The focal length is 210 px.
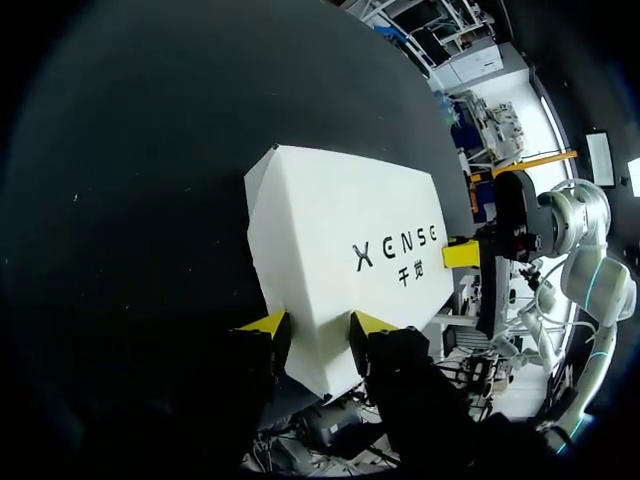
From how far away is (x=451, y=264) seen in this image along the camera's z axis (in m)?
0.21

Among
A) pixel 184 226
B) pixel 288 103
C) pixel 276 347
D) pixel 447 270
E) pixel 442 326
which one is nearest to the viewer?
pixel 276 347

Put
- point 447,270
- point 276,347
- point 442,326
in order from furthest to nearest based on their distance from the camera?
point 442,326 → point 447,270 → point 276,347

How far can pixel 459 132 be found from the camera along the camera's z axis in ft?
10.52

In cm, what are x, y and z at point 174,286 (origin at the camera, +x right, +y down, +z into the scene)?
(-8.0, 2.8, 9.2)

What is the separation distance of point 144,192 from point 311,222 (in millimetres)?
97

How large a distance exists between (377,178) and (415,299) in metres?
0.10

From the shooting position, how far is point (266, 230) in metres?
0.11

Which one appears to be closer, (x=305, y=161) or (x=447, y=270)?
(x=305, y=161)

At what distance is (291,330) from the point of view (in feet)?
0.35

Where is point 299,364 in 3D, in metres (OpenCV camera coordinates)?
(-0.013, 0.076, 0.106)

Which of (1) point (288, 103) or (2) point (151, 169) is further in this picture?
(1) point (288, 103)

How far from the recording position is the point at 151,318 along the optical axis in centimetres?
8.0

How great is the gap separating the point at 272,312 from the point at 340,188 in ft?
0.27

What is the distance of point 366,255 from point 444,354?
6.054ft

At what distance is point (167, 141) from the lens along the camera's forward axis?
95mm

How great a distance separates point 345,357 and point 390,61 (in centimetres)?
53.7

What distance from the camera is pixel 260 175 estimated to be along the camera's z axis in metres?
0.10

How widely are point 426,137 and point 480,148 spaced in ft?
13.87

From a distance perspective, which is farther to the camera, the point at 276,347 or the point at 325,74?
the point at 325,74

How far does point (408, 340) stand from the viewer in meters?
0.07

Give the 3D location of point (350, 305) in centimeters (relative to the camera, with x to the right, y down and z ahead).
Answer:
(1.6, 3.8, 10.9)

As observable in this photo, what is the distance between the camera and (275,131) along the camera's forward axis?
0.14 metres
